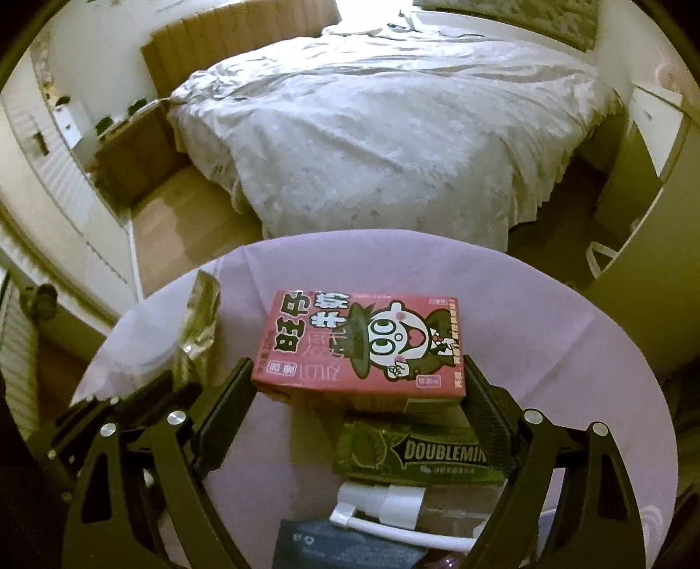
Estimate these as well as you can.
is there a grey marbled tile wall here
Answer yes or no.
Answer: No.
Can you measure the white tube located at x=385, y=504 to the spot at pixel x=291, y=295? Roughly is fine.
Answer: Around 11 centimeters.
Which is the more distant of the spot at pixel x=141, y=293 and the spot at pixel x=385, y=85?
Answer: The spot at pixel x=141, y=293.
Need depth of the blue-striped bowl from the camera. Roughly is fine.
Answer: I don't see the blue-striped bowl anywhere in the frame.
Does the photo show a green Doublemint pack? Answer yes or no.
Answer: Yes.
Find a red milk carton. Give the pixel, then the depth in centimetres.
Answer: x=359, y=346, 11 centimeters
